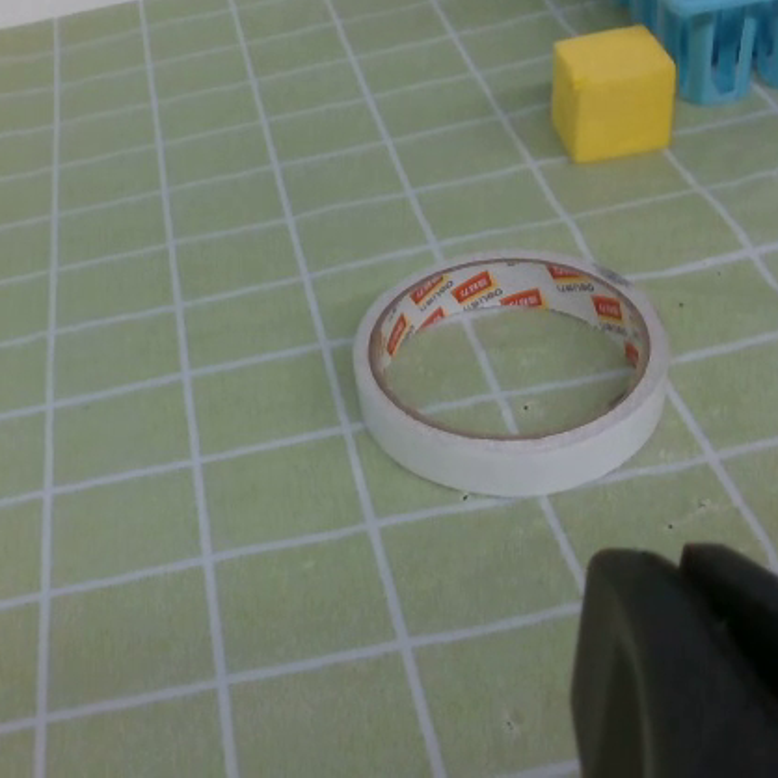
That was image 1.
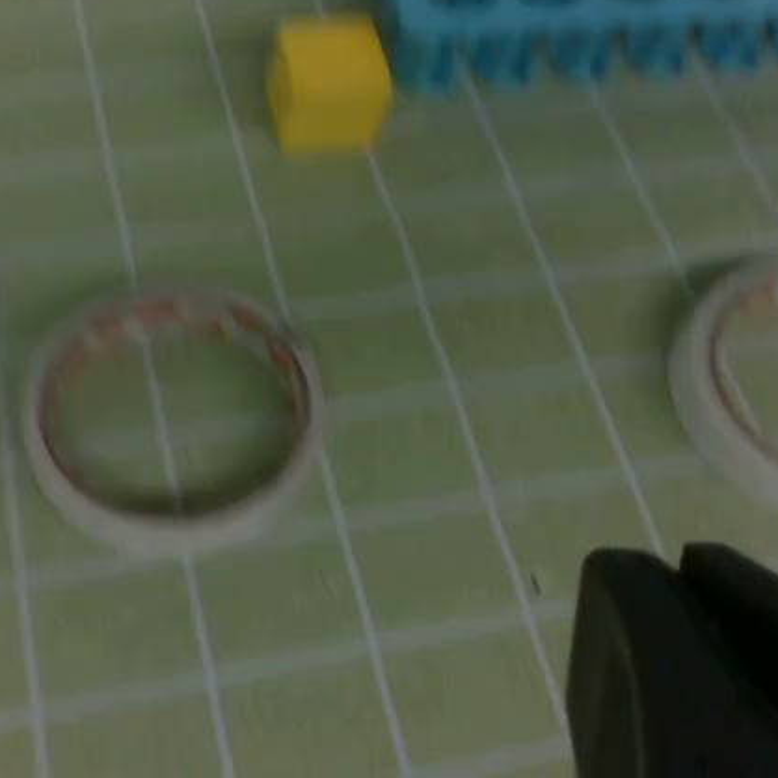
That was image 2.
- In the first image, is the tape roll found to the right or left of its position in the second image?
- Right.
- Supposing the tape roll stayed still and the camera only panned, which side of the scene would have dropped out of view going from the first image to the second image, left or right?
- Left.
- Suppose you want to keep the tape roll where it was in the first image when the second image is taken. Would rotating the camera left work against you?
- No.
